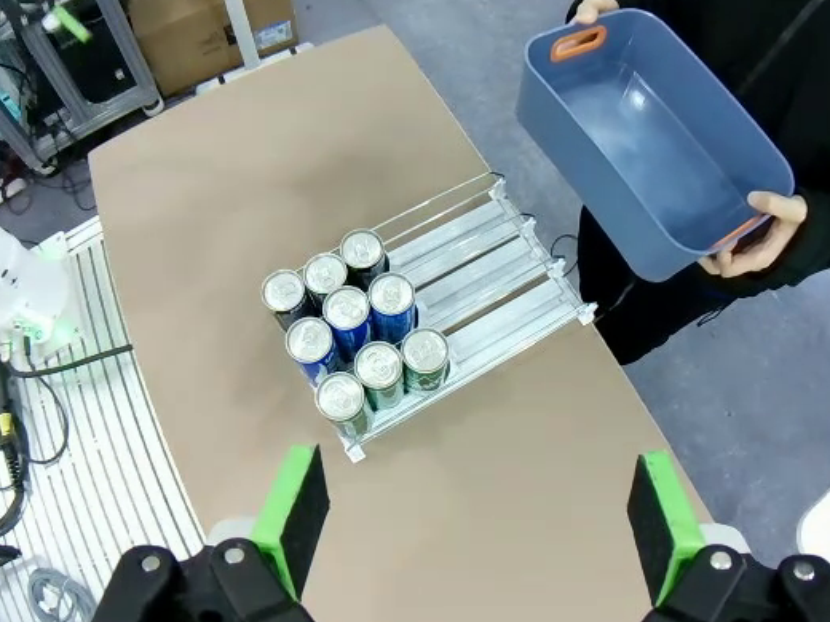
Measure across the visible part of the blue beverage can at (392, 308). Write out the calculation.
Physical size ≈ 4.9 cm
Edges: (371, 308), (415, 308)
Size in the image = 415 - 371 = 44 px
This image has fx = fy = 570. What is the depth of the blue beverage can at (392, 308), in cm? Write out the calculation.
Depth = focal length · physical size / size in the image = 570 · 4.9 / 44 = 63.5 cm
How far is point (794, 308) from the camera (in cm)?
186.9
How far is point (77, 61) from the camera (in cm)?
166.0
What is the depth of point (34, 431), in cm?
78.1
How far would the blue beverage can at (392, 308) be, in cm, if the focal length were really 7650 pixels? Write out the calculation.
Depth = focal length · physical size / size in the image = 7650 · 4.9 / 44 = 851.9 cm
